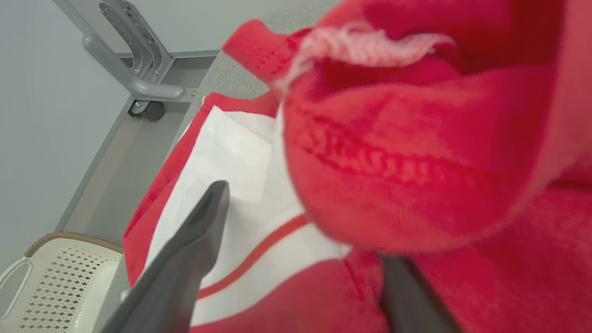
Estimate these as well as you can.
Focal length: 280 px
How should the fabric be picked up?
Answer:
Pinch a fold gently and lift it slowly so it doesn't snag.
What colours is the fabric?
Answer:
The fabric is red and white.
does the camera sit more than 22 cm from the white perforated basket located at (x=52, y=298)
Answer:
Yep
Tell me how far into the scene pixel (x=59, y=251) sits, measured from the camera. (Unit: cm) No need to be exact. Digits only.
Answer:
48
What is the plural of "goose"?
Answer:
Geese
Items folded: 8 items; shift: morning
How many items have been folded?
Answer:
8 items
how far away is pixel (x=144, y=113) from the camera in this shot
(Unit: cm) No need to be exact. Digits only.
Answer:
72
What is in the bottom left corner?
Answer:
A perforated plastic basket
